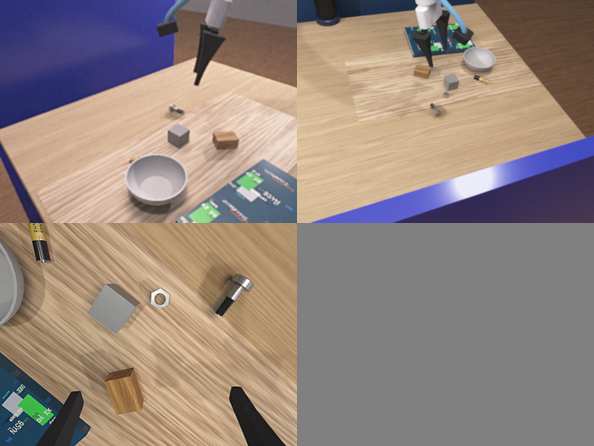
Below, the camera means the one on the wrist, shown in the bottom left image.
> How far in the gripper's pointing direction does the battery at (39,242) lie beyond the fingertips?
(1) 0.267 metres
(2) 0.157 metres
(2) 0.157 metres
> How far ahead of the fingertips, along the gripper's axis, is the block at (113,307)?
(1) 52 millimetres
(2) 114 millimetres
(2) 114 millimetres
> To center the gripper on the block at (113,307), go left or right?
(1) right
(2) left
(2) left
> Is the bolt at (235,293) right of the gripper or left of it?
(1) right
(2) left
(1) right
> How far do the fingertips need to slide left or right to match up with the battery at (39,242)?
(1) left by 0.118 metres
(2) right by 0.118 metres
(1) left by 0.118 metres
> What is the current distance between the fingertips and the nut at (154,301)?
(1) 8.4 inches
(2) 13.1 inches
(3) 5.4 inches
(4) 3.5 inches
(3) 5.4 inches
